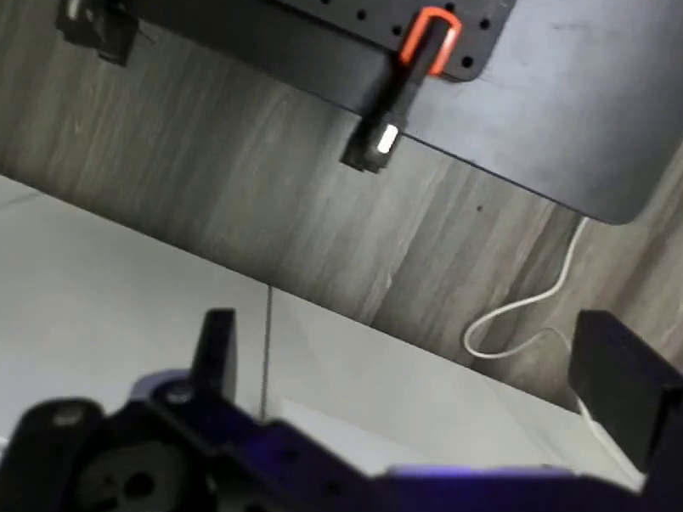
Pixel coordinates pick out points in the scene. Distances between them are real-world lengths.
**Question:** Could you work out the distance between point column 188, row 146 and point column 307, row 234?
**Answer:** Around 0.291m.

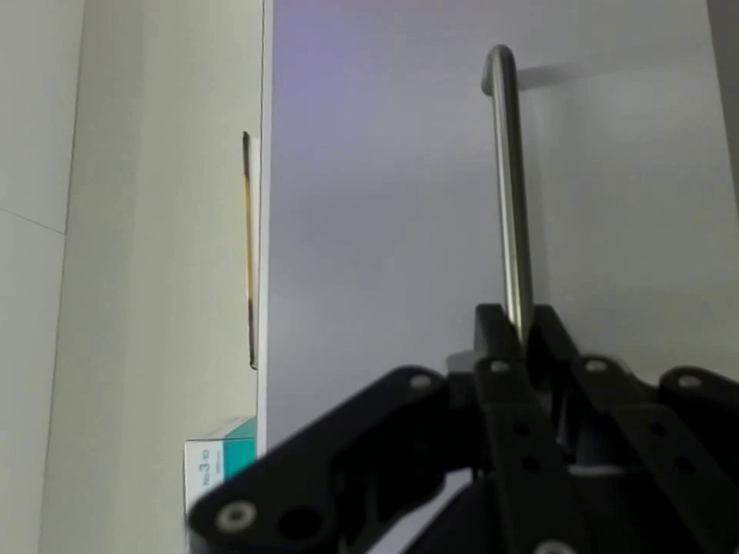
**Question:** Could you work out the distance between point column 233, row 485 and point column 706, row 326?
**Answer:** Around 0.142m.

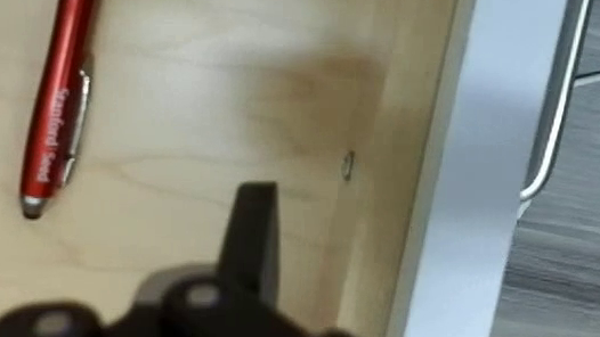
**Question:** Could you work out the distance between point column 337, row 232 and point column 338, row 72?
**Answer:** Around 0.053m.

